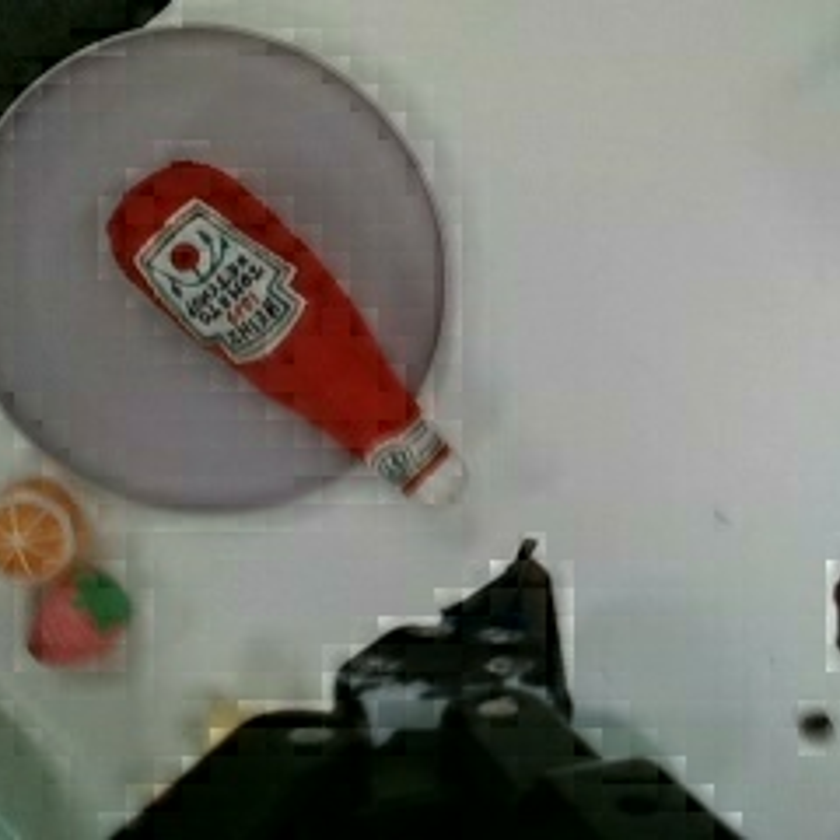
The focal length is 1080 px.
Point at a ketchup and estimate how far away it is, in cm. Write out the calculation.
Position in the image: (267, 330)
Edge pixels: (140, 186), (452, 498)
Span in pixels = √((452 - 140)² + (498 - 186)²) = 441 px
Physical span ≈ 20.8 cm
Distance from the camera = focal length × physical span / span in pixels = 1080 × 20.8 / 441 = 50.9 cm
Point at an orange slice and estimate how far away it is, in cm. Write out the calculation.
Position in the image: (26, 530)
Edge pixels: (0, 499), (67, 566)
Span in pixels = √((67 - 0)² + (566 - 499)²) = 95 px
Physical span ≈ 4.6 cm
Distance from the camera = focal length × physical span / span in pixels = 1080 × 4.6 / 95 = 52.3 cm
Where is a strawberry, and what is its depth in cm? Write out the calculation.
Position in the image: (75, 617)
Edge pixels: (36, 617), (127, 617)
Span in pixels = 127 - 36 = 91 px
Physical span ≈ 4.3 cm
Distance from the camera = focal length × physical span / span in pixels = 1080 × 4.3 / 91 = 51.0 cm
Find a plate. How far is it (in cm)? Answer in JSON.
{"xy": [50, 351], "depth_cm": 52.1}
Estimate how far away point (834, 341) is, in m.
0.543
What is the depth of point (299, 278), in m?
0.503
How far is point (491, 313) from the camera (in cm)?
52.8
